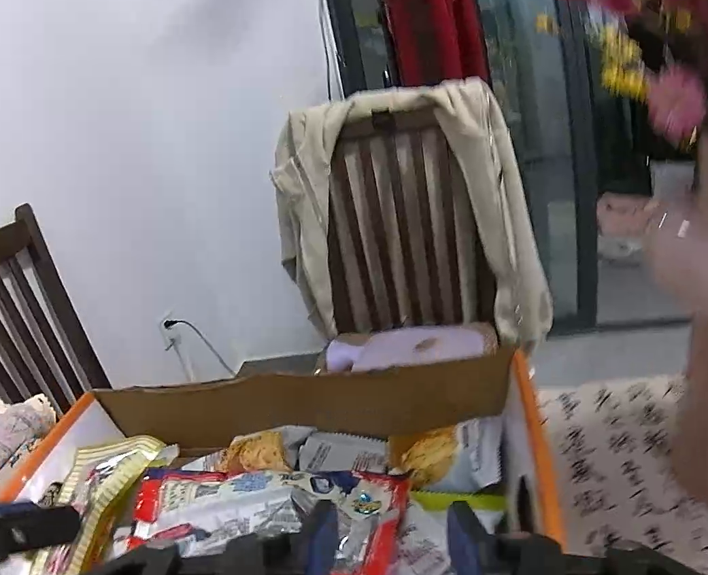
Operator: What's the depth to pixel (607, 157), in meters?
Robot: 2.73
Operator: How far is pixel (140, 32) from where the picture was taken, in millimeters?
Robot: 1361
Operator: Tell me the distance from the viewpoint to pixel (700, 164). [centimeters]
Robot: 19
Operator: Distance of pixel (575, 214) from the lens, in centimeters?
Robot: 161
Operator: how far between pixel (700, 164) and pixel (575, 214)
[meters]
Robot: 1.55
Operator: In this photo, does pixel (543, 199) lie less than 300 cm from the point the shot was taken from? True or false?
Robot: True
